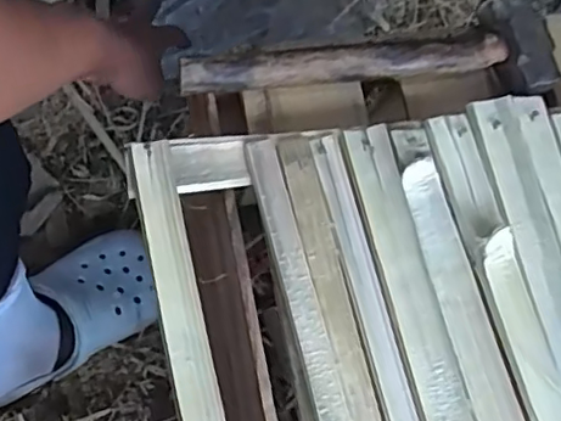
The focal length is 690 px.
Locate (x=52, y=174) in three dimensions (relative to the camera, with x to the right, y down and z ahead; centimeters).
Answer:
(-26.1, -4.1, 77.3)

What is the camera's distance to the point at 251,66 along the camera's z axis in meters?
0.479

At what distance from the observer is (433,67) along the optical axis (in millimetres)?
516

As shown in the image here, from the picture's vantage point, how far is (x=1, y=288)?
57.6cm

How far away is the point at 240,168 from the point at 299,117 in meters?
0.076

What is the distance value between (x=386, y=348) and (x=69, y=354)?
1.203ft

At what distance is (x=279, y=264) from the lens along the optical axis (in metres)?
0.438

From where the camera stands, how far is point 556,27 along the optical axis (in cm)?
56.8

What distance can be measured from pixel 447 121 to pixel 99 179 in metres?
0.448

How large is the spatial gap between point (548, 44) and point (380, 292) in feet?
0.750

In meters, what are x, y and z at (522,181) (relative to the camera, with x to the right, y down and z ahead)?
(0.162, -0.019, 0.487)

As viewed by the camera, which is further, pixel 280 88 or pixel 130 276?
pixel 130 276

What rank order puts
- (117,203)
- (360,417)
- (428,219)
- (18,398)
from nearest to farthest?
(360,417)
(428,219)
(18,398)
(117,203)

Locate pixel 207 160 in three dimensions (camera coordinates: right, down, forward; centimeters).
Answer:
(-4.9, -3.3, 45.5)

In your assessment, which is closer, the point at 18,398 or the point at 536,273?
the point at 536,273

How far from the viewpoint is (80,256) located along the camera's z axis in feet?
2.398

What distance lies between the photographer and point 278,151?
0.462 meters

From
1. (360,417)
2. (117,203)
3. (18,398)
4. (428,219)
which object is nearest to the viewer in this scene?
(360,417)

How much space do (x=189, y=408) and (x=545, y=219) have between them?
268 mm

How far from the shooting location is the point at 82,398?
72.6 cm

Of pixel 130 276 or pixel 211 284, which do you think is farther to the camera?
pixel 130 276

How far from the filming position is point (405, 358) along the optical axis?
0.437 metres

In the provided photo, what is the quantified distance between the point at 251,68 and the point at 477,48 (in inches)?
6.67
